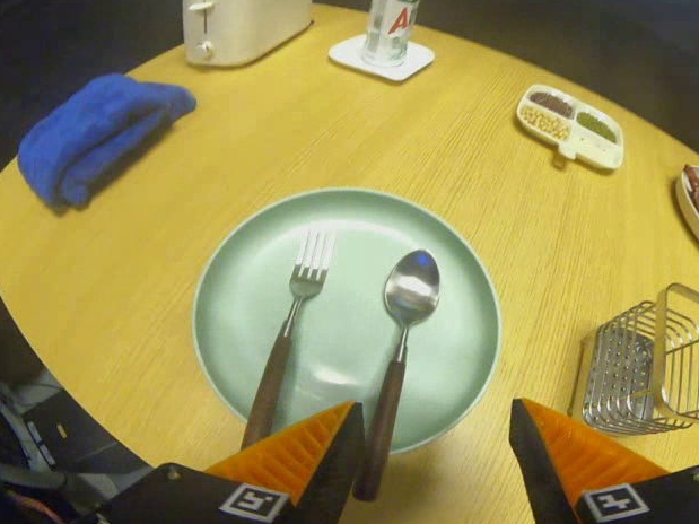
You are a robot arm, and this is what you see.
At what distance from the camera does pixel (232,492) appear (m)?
Around 0.075 m.

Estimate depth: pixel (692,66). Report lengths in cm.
Around 31.0 cm.

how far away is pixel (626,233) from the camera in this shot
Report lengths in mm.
Around 308 mm.

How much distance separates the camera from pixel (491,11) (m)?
Around 0.476 m.

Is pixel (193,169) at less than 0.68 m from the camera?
Yes.

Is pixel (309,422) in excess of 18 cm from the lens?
No.

